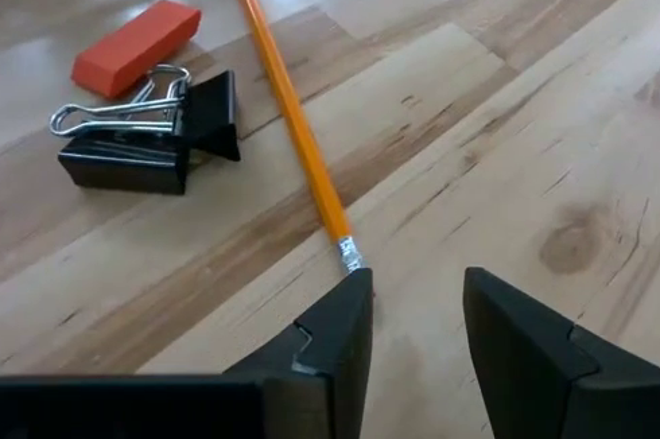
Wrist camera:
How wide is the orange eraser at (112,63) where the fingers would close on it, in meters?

Roughly 0.019 meters

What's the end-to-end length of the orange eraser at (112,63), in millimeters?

Roughly 50 millimeters

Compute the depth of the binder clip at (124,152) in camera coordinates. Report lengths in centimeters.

Roughly 13.0 centimeters

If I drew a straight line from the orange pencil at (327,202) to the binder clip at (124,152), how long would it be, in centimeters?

Roughly 6.3 centimeters

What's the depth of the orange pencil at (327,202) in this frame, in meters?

Roughly 0.144 meters

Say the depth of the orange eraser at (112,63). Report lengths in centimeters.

Roughly 14.7 centimeters

